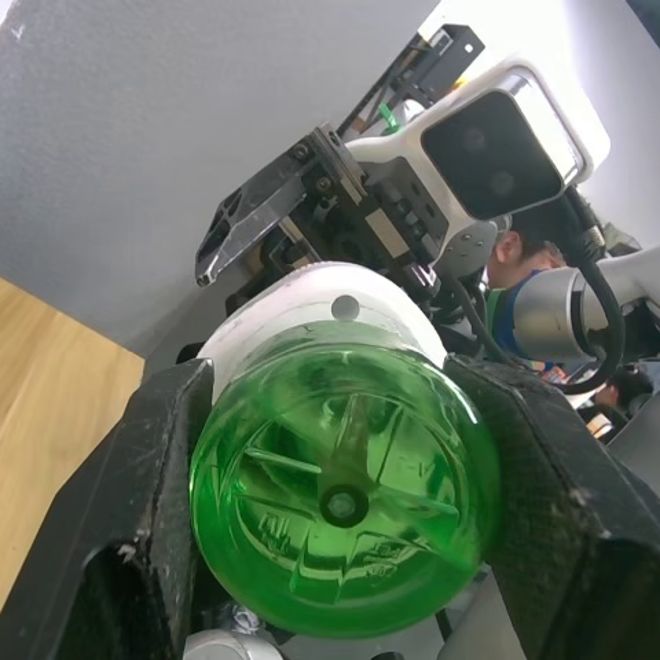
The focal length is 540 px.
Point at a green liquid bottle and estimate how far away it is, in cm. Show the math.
Pixel: (345, 473)
Edge pixels: (222, 391), (463, 586)
Span in pixels = sqrt((463 - 222)^2 + (586 - 391)^2) = 310 px
Actual span: about 4.4 cm
Distance = focal length * actual span / span in pixels = 540 * 4.4 / 310 = 7.7 cm
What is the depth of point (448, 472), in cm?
7.5
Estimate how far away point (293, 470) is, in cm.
7.8
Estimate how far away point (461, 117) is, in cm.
17.0
